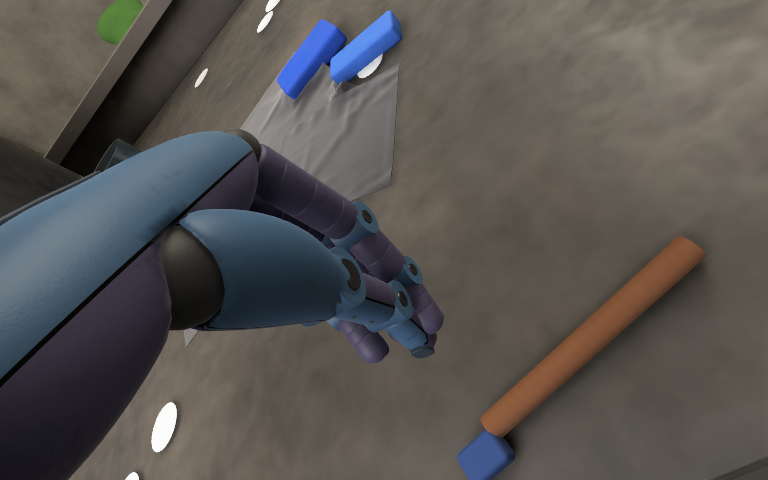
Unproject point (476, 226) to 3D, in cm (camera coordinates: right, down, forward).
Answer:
(8.7, -1.3, 38.4)

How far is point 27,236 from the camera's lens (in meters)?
0.065

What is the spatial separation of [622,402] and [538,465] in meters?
0.069

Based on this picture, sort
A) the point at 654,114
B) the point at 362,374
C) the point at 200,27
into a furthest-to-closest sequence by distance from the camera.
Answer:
the point at 200,27 → the point at 362,374 → the point at 654,114

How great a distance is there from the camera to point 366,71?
0.636 meters

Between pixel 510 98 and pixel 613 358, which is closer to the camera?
pixel 613 358

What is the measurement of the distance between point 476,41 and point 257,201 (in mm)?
443

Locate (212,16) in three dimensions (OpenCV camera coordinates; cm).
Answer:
(-61.3, -80.0, 145.4)

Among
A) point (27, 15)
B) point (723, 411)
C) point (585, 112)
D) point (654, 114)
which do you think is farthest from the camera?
point (27, 15)

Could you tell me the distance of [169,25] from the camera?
1439 mm

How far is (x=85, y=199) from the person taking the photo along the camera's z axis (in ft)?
0.246

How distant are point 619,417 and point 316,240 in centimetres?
24.3

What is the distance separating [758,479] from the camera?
746 mm

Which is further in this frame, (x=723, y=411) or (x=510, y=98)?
(x=510, y=98)

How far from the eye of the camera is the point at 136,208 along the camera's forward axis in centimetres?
7.8

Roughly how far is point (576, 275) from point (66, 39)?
3.171 metres

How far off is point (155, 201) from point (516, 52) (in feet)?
1.488

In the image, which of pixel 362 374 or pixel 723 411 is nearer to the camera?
pixel 723 411

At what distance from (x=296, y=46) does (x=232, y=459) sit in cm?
80.7

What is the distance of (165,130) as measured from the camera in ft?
4.635

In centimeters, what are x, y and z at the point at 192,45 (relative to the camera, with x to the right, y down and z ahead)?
(-70.7, -71.8, 150.1)

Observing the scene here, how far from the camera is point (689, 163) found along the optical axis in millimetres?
287

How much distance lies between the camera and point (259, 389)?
0.497m
